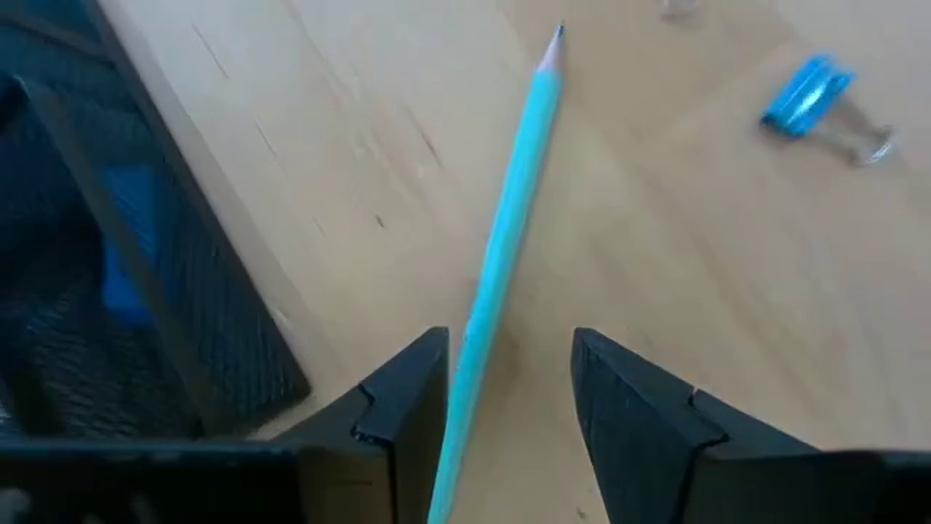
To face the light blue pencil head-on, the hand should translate 0.5 cm to the right and 4.5 cm up.
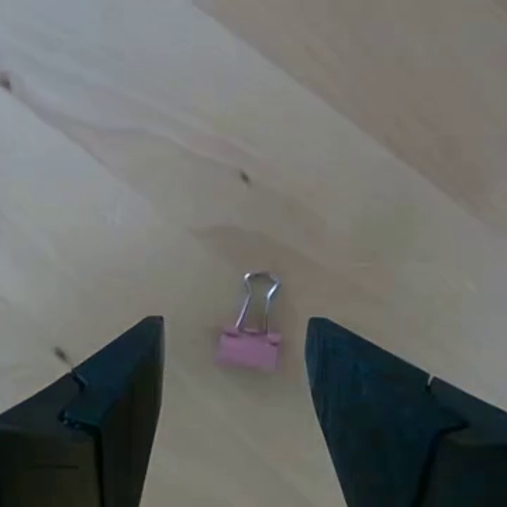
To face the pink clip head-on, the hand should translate 0.4 cm to the right and 0.8 cm down.
